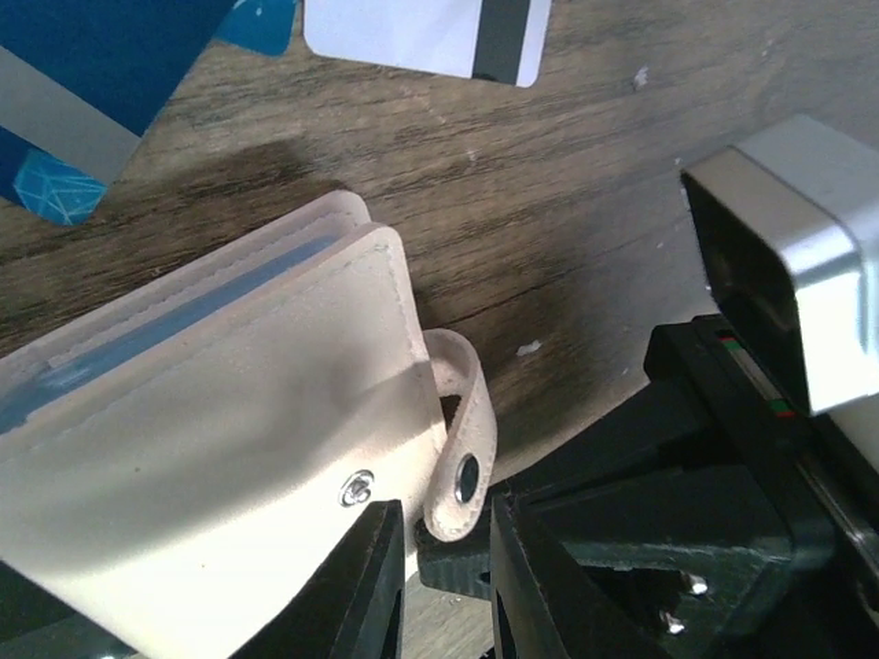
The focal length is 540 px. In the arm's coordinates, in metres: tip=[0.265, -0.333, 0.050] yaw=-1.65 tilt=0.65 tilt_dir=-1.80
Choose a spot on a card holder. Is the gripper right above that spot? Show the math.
Card holder: at (190, 429)
Going straight down, the gripper lands at: (429, 509)
Error right in the image ~ -0.033 m
Error up in the image ~ 0.022 m
Image right, in the arm's axes = (cos(yaw), sin(yaw)) = (cos(-1.65), sin(-1.65)) = (-0.079, -0.997)
Image up, in the arm's axes = (-sin(yaw), cos(yaw)) = (0.997, -0.079)
Move = error right * image right + error up * image up = -0.033 * (-0.079, -0.997) + 0.022 * (0.997, -0.079) = (0.025, 0.031) m
Target = tip + move = (0.265, -0.333) + (0.025, 0.031) = (0.290, -0.302) m
Distance to move = sqrt(0.025**2 + 0.031**2) = 0.040 m
Lined up (within 0.02 m)? 0.040 >= 0.02, so no
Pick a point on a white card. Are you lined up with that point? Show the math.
White card: at (486, 40)
Going straight down, the gripper lands at: (429, 509)
Error right in the image ~ 0.040 m
Error up in the image ~ 0.074 m
Image right, in the arm's axes = (cos(yaw), sin(yaw)) = (cos(-1.65), sin(-1.65)) = (-0.079, -0.997)
Image up, in the arm's axes = (-sin(yaw), cos(yaw)) = (0.997, -0.079)
Move = error right * image right + error up * image up = 0.040 * (-0.079, -0.997) + 0.074 * (0.997, -0.079) = (0.071, -0.046) m
Target = tip + move = (0.265, -0.333) + (0.071, -0.046) = (0.336, -0.379) m
Distance to move = sqrt(0.071**2 + (-0.046)**2) = 0.085 m
Lined up (within 0.02 m)? 0.085 >= 0.02, so no
